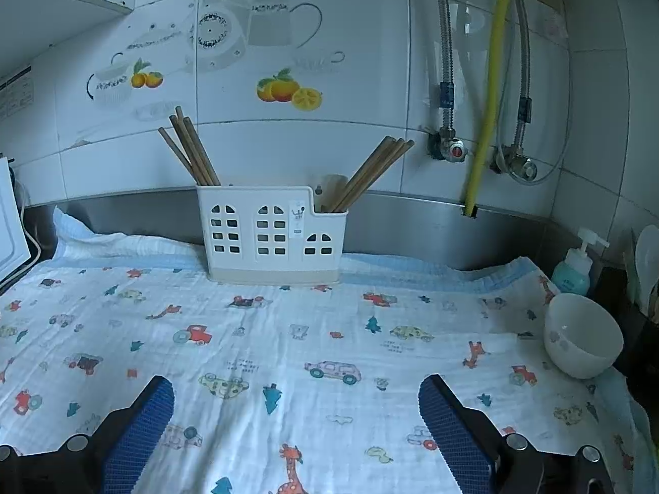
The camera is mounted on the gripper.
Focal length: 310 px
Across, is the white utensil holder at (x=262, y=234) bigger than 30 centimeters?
Nope
